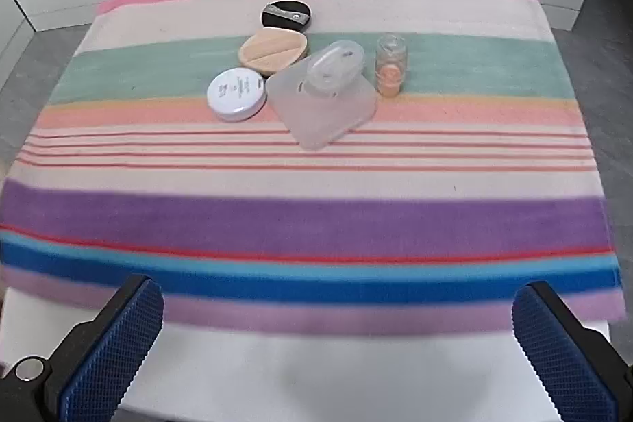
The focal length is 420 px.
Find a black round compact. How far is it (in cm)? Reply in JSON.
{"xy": [286, 14], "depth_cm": 43.3}
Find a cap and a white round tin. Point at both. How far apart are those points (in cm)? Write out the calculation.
Cap: at (323, 102), depth ~ 36.0 cm
White round tin: at (233, 92), depth ~ 38.2 cm
Offset across the image ~ 8.4 cm
Depth offset = 38.2 - 36.0 = 2.2 cm
Distance = sqrt(offset across the image**2 + depth offset**2) = sqrt(8.4**2 + 2.2**2) = 8.7 cm
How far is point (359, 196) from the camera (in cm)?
34.1
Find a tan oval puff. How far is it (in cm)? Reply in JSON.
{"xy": [272, 50], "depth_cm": 40.7}
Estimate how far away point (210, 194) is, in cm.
34.8
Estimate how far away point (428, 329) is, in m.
0.285
